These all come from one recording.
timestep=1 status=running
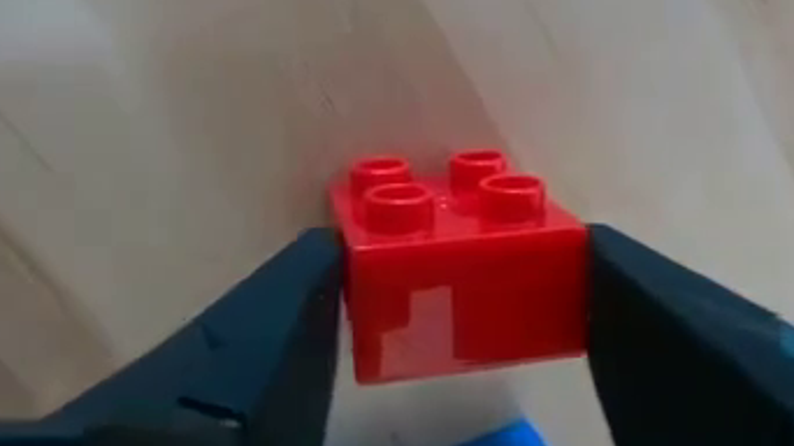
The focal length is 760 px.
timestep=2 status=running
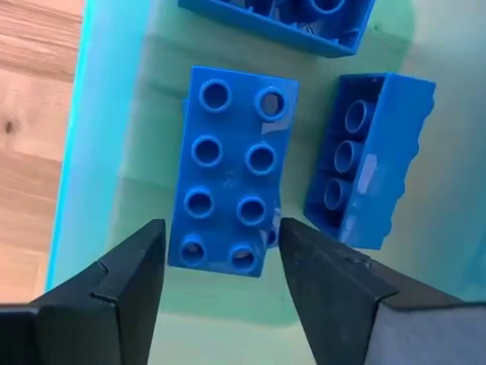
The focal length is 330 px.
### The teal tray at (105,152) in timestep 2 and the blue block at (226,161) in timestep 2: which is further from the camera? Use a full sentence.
Comparing the blue block at (226,161) in timestep 2 and the teal tray at (105,152) in timestep 2, the more distant object is the teal tray.

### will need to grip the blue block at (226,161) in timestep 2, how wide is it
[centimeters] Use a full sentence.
The width of the blue block at (226,161) in timestep 2 is 3.0 centimetres.

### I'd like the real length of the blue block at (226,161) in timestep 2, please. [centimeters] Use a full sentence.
The span of the blue block at (226,161) in timestep 2 along its longest direction is 5.7 centimetres.

